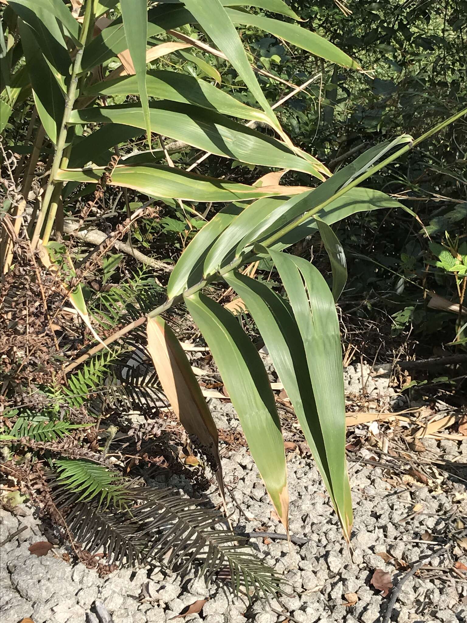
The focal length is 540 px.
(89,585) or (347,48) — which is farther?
(347,48)

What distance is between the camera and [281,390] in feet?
5.98

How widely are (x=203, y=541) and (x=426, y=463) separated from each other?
92cm

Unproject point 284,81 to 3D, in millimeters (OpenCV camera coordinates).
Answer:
(113, -512, 1214)

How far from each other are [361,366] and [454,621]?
90 cm

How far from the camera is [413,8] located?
102 inches

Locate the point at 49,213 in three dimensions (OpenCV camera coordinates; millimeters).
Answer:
(-423, -225, 1246)

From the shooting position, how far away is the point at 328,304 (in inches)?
34.2

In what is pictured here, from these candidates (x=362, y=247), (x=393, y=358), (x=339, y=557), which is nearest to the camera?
(x=339, y=557)

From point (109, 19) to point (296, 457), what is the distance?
121 cm

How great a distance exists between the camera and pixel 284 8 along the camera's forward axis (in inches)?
43.2

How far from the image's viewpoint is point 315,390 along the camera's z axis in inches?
32.0

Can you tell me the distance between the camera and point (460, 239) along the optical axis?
6.57 feet

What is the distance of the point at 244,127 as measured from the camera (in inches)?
42.3

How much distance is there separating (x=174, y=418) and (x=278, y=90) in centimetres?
167

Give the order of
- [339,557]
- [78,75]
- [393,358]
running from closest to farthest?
[78,75] → [339,557] → [393,358]

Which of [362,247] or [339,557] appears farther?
[362,247]

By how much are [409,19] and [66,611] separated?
277 cm

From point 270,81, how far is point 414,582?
6.25 ft

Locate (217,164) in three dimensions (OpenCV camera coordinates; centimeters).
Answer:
(-7, -65, 240)

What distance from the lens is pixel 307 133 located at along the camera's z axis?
2389mm

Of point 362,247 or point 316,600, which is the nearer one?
point 316,600

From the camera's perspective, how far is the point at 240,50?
0.89 m
